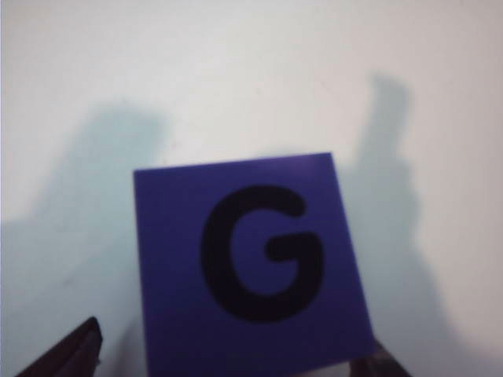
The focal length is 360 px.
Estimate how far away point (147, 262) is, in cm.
7.8
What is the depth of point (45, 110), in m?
0.13
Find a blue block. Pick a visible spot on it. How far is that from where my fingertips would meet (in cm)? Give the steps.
Where the fingertips would meet: pixel (223, 332), depth ≈ 9.5 cm
Blue block: pixel (252, 286), depth ≈ 8.1 cm
Forward = object depth − fingertip depth = 8.1 − 9.5 = -1.4 cm
Right of the fingertips ≈ 0.8 cm
Down from the fingertips ≈ -1.6 cm
Straight-line distance = √(forward² + right² + down²) = √((-1.4)² + 0.8² + (-1.6)²) = 2.3 cm
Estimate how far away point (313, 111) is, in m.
0.15
